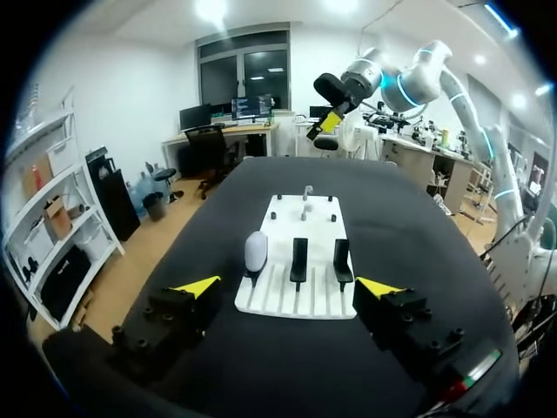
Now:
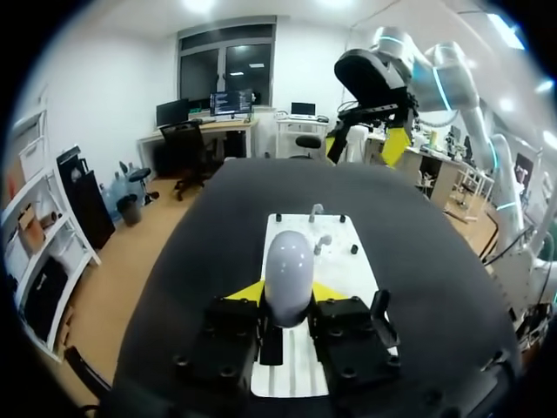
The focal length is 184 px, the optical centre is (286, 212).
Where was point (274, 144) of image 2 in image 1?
[294, 147]
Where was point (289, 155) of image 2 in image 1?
[308, 156]
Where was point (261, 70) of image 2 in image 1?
[280, 75]
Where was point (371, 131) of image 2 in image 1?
[383, 131]
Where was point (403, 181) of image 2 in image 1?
[401, 174]
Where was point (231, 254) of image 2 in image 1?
[239, 220]
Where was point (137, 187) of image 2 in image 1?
[162, 186]
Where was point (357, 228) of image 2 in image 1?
[341, 205]
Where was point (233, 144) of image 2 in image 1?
[255, 146]
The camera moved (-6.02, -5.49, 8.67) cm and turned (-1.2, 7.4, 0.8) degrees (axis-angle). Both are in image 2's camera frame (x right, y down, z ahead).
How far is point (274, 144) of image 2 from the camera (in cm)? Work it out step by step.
Match in image 1: (294, 147)
Lens distortion: small
Corrected for the turn = (294, 147) rotated by (1.2, -7.4, -0.8) degrees = (269, 142)
Shift in x = 269 − 274 = -5 px, too small to triangulate
Depth ≈ 252.7 cm
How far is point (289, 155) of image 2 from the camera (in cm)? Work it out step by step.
Match in image 1: (308, 156)
Lens distortion: small
Corrected for the turn = (308, 156) rotated by (1.2, -7.4, -0.8) degrees = (283, 152)
Shift in x = 283 − 289 = -6 px, too small to triangulate
Depth ≈ 238.6 cm
